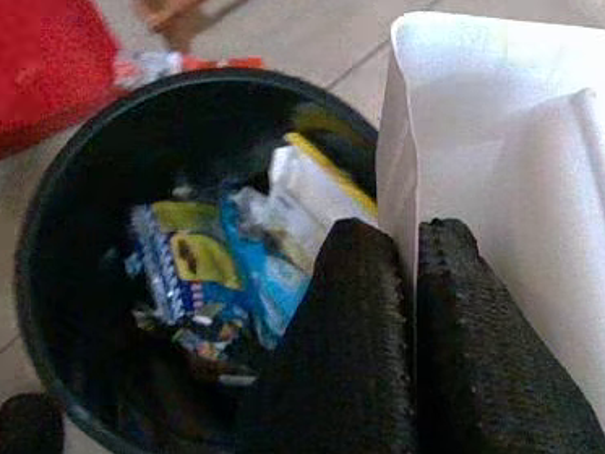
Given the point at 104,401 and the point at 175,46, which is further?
the point at 175,46

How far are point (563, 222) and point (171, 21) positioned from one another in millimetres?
587

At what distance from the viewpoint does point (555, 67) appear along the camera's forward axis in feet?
0.349

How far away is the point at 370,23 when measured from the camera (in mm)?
697

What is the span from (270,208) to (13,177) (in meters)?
0.340

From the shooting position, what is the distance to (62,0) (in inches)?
28.58

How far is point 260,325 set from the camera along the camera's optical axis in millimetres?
504

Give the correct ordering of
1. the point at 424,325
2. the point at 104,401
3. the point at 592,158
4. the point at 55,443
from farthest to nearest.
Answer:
the point at 55,443 > the point at 104,401 > the point at 592,158 > the point at 424,325

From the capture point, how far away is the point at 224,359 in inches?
21.87

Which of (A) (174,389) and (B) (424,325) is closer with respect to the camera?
(B) (424,325)

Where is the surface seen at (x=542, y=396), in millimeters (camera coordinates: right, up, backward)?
(22, -16, -60)

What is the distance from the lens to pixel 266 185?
1.752ft

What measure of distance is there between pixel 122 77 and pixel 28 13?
145 mm

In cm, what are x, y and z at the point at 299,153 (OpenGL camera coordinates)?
(-0.2, 5.3, -47.3)

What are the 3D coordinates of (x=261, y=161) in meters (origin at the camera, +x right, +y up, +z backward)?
(-0.032, 0.052, -0.520)

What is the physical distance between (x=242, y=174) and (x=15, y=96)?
12.67 inches

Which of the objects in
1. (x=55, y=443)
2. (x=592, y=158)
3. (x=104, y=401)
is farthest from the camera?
(x=55, y=443)

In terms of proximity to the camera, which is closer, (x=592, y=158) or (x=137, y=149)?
(x=592, y=158)

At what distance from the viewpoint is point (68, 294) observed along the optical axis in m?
0.454

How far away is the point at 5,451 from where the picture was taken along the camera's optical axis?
24.19 inches

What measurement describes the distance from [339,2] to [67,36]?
0.976ft

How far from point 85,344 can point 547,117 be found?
15.94 inches

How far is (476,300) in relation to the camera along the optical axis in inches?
2.78
